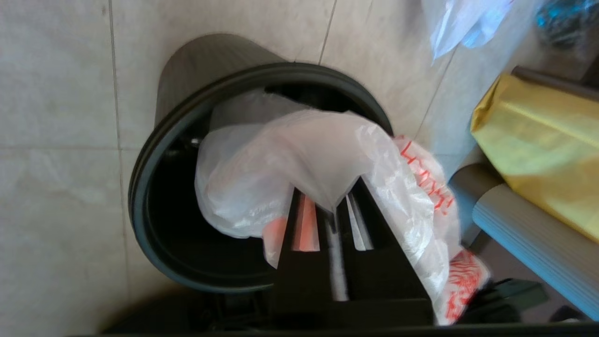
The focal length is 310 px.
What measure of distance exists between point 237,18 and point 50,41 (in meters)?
0.231

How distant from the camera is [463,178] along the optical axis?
852 mm

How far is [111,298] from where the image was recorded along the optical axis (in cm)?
62.8

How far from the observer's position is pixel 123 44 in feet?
1.313

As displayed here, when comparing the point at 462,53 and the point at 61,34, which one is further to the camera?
the point at 462,53

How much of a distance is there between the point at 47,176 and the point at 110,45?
0.725ft

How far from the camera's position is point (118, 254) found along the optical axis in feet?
1.899

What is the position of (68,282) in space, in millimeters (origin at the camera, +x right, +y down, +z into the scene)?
(-426, 205, 567)

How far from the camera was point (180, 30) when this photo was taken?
41.7 centimetres

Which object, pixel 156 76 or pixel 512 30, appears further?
pixel 512 30

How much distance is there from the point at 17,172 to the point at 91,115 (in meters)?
0.134

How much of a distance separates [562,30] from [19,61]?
3.153 ft

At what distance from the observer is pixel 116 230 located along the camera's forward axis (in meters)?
0.550

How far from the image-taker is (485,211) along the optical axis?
2.576 feet

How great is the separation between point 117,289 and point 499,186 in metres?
0.924

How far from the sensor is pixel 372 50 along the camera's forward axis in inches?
21.74

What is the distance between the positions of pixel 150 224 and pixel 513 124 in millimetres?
758

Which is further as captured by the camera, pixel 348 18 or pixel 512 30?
pixel 512 30

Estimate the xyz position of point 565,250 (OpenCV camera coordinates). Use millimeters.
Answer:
(569, 166, 646)

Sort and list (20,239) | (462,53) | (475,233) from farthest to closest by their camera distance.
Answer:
(475,233)
(462,53)
(20,239)

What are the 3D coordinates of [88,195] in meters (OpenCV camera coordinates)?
(-0.338, 0.037, 0.493)

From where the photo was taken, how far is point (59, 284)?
56.2 cm

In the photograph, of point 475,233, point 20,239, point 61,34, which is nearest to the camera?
point 61,34
